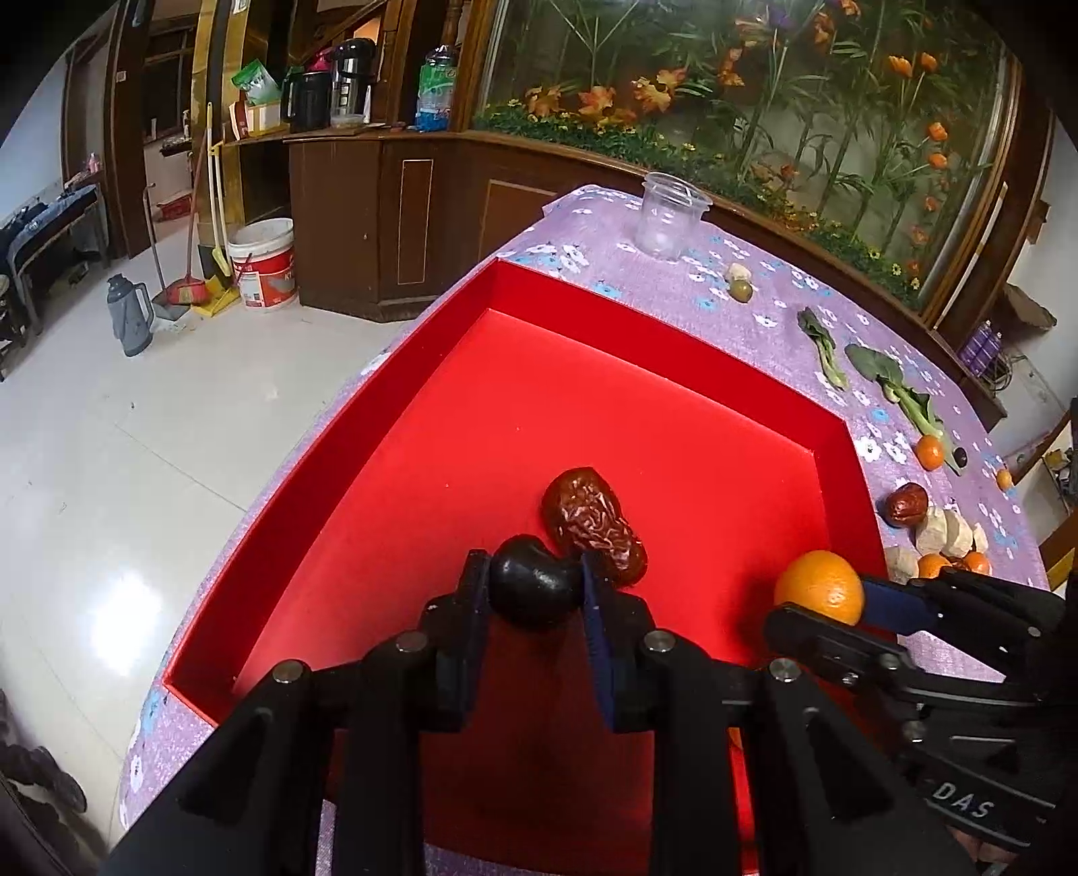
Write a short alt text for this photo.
A black gripper holds a shiny dark round object over a red tray, with fruit and vegetables on the table beside it.
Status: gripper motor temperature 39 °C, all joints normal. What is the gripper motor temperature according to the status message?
The gripper motor temperature is 39 °C.
Measure the width of the dark fruit at 531,588 from the image. Report lengths in cm. A rough figure will do.
~3 centimeters
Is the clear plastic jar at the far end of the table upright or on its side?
The clear plastic jar is standing upright.
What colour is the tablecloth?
Light purple with white and blue flowers
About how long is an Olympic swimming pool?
An Olympic swimming pool is 50 metres long.
